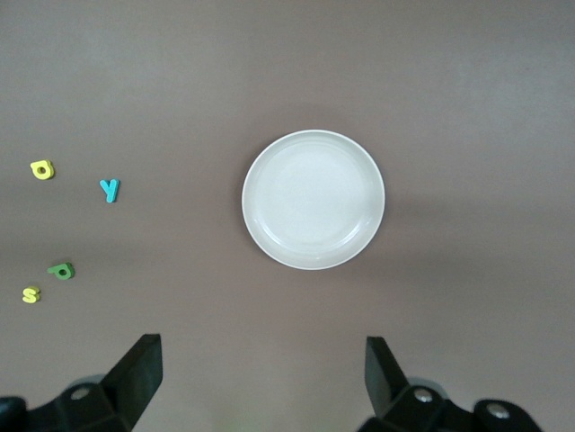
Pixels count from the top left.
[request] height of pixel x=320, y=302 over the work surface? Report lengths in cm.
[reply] 0.0 cm.
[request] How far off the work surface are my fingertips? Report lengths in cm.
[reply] 35.1 cm.
